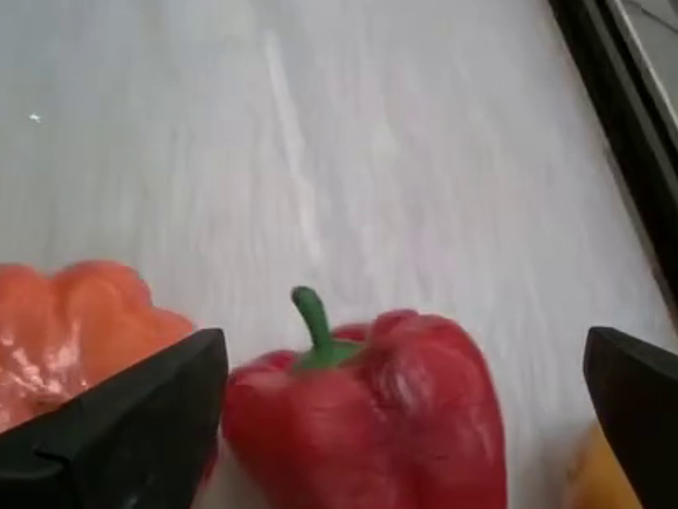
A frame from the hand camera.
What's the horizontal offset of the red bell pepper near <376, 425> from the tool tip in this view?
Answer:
Best guess: 0.6 cm to the left.
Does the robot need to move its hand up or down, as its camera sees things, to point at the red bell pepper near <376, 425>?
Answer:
Down, in the camera frame.
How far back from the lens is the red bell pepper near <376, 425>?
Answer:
It's 12.0 cm away.
